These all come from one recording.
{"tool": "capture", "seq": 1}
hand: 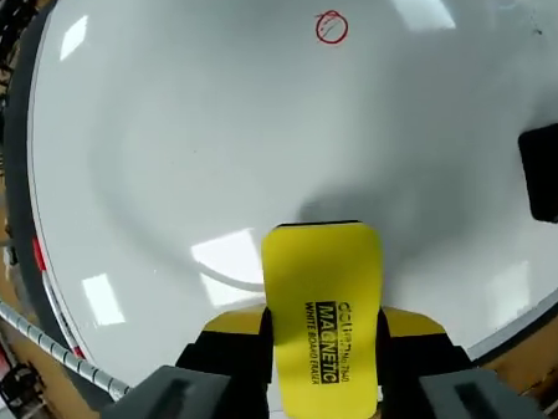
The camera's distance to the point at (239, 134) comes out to 16 cm.
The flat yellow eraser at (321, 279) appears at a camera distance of 9 cm.
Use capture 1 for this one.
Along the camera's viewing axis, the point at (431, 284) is 15 cm out.
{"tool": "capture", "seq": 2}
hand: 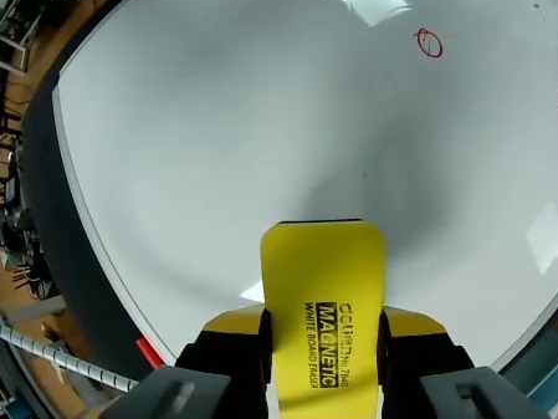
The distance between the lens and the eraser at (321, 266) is 9 cm.
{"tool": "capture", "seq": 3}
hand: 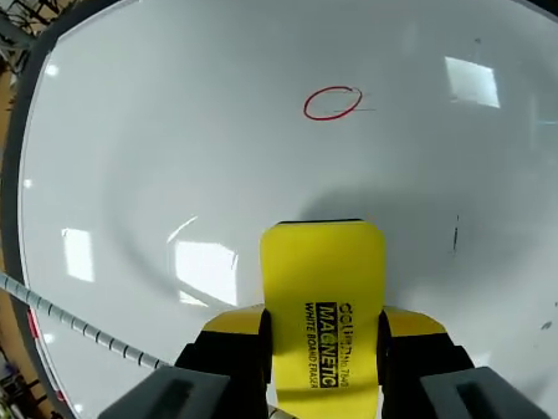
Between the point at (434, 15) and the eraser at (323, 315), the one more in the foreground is the eraser at (323, 315).
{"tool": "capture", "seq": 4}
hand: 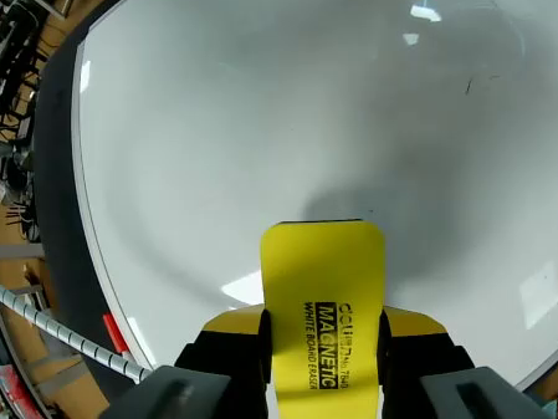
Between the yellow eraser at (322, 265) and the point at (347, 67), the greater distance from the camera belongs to the point at (347, 67).
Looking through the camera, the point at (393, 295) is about 15 cm away.
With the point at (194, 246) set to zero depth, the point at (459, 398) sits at -14 cm.
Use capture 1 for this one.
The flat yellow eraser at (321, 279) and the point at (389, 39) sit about 16 cm from each other.
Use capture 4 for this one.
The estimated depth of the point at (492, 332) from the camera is 13 cm.
